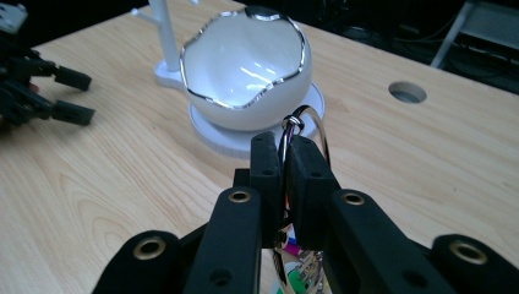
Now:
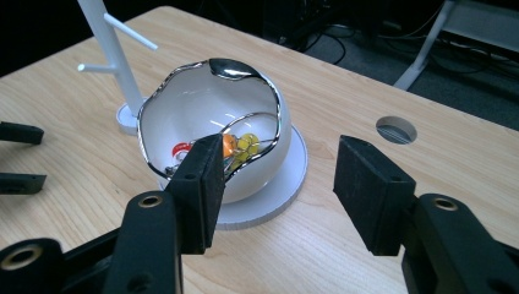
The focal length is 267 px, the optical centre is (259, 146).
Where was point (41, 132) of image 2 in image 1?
[89, 79]
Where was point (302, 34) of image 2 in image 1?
hidden
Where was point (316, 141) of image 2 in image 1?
[332, 97]
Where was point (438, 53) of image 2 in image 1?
[456, 57]
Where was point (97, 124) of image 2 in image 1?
[136, 78]
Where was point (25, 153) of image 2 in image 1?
[75, 97]
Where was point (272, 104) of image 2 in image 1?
[296, 51]
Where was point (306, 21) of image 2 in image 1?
[324, 22]
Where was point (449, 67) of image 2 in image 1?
[467, 72]
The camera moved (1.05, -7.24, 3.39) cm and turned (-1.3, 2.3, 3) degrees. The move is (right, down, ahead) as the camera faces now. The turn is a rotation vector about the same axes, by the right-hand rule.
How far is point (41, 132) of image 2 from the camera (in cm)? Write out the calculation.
Match in image 1: (89, 79)
Lens distortion: small
Corrected for the turn = (89, 79) rotated by (1.3, -2.3, -3) degrees = (69, 80)
Disparity in y = 80 - 132 = -52 px
Pixels from centre = 80 - 146 = -66 px
Depth = (focal length × move down - pixels from centre × move ahead) / disparity = (267 × (-7.24) - (-66) × 3.39) / (-52) = (-1933.08 - (-223.74)) / (-52) = -1709.34 / (-52) = 32.9 cm
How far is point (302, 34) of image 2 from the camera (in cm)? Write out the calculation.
Match in image 1: hidden, so can't triangulate
Estimated depth ≈ 162.2 cm
